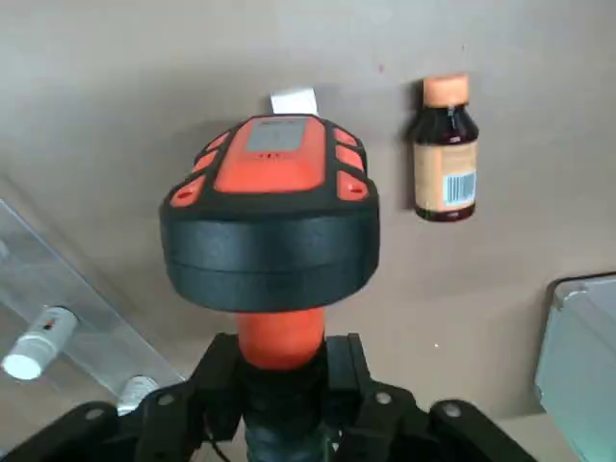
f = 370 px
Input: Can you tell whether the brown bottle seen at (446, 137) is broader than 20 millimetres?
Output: yes
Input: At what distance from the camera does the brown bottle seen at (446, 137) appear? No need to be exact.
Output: 248 millimetres
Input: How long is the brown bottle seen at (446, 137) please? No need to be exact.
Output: 99 millimetres
